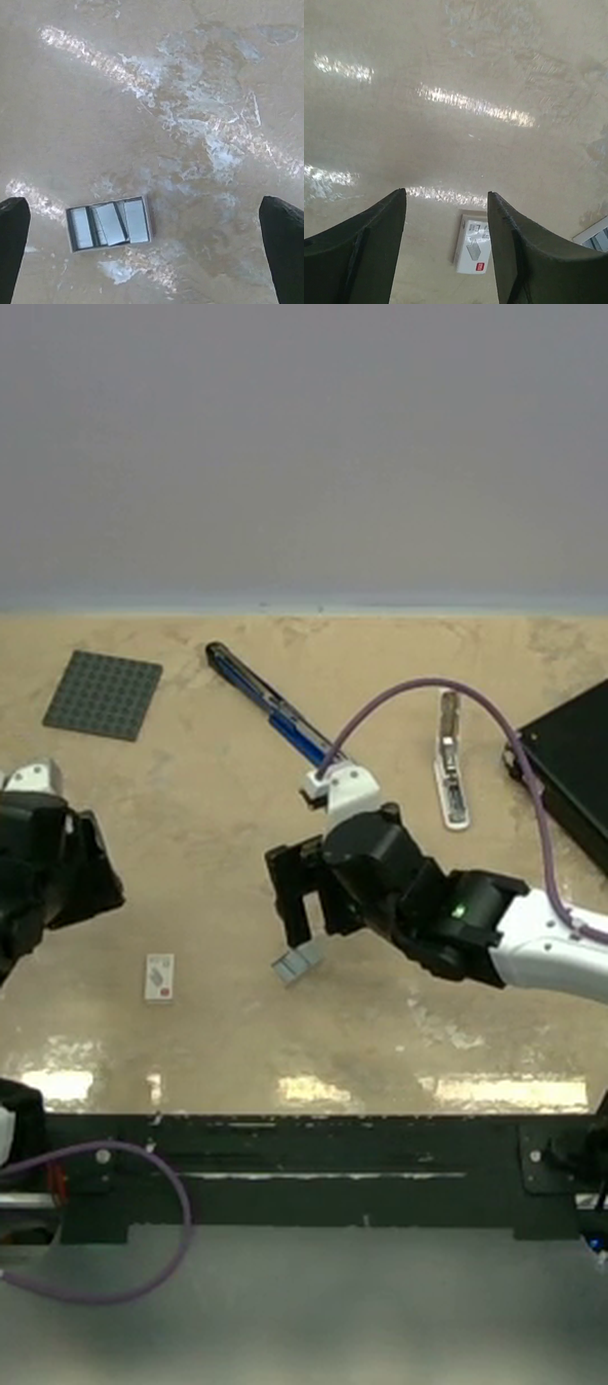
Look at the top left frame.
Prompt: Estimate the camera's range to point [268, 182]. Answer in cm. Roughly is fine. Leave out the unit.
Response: 26

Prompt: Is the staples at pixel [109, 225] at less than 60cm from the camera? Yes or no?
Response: yes

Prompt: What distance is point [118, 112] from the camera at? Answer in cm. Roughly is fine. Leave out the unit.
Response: 27

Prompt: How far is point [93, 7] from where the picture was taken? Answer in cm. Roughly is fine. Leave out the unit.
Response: 28

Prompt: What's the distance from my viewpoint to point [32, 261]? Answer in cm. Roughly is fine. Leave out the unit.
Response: 28

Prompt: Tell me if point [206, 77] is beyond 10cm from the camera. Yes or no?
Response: yes

